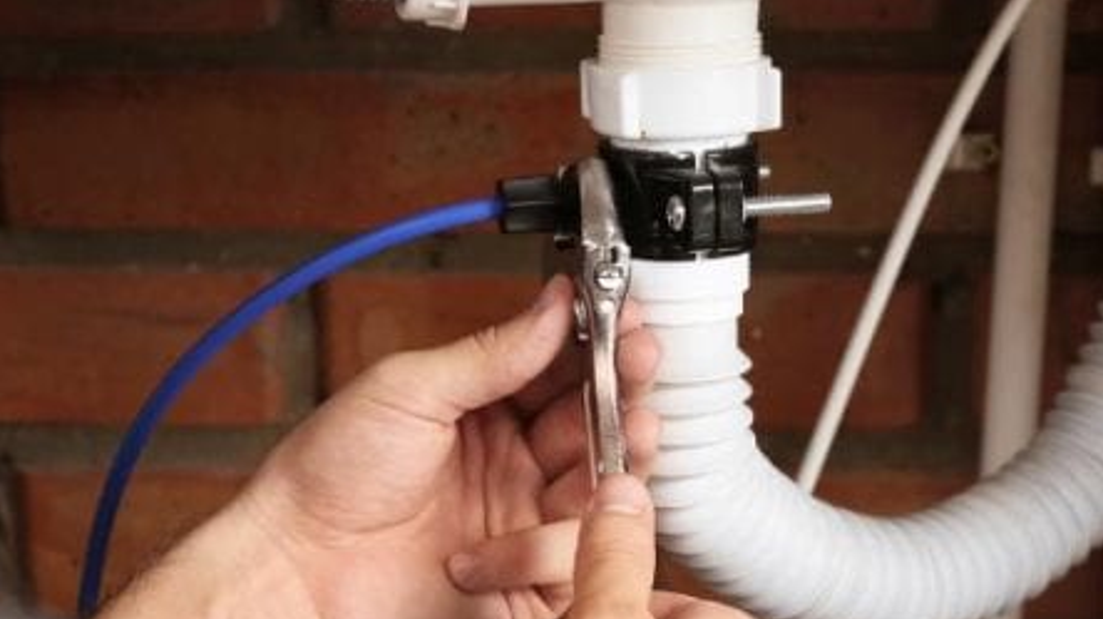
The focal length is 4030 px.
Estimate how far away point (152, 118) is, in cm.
147.5
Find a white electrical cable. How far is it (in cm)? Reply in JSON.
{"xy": [905, 239], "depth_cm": 139.8}
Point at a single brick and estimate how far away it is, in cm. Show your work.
Pixel: (761, 336)
Edges: (319, 309), (925, 361)
Apparent size = sqrt((925 - 319)^2 + (361 - 309)^2) = 608 px
Physical size ≈ 22.4 cm
Distance from the camera = focal length * physical size / apparent size = 4030 * 22.4 / 608 = 148.5 cm
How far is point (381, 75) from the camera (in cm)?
146.4
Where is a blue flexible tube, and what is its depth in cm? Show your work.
Pixel: (224, 339)
Edges: (78, 577), (495, 195)
Apparent size = sqrt((495 - 78)^2 + (577 - 195)^2) = 566 px
Physical size ≈ 17.9 cm
Distance from the camera = focal length * physical size / apparent size = 4030 * 17.9 / 566 = 127.5 cm
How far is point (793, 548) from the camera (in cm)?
125.1
